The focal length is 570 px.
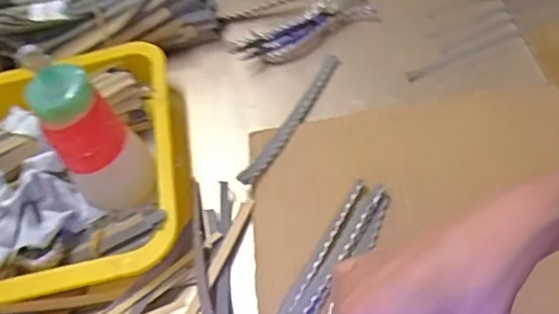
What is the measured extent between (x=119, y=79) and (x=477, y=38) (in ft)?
1.147

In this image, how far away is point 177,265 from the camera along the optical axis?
45.4cm

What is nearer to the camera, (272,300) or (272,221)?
(272,300)

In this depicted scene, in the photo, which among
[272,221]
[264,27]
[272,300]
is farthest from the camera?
[264,27]

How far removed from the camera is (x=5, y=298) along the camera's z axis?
0.428 m

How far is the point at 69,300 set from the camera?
1.470ft

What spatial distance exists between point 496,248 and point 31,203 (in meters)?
0.365

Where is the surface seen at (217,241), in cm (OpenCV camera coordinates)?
(-5.0, 6.9, 46.8)

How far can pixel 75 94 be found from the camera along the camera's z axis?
416 millimetres

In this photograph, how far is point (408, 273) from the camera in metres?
0.257

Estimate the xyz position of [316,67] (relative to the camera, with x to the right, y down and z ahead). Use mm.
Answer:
(39, -90, 580)

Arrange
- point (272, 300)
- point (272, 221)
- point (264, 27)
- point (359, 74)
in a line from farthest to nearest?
point (264, 27), point (359, 74), point (272, 221), point (272, 300)

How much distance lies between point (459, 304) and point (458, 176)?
24.2 centimetres

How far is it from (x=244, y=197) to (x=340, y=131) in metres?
0.106

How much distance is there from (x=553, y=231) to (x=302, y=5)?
0.432m

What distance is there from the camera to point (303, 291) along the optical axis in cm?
42.3

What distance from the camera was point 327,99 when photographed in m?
0.543

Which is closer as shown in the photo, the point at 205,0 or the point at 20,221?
the point at 20,221

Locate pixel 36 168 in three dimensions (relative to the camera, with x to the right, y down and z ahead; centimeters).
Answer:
(-20.1, 1.0, 48.7)

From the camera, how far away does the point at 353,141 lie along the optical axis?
506mm

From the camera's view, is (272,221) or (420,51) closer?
(272,221)

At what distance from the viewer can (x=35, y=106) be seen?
0.418m

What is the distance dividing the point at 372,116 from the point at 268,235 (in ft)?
0.482
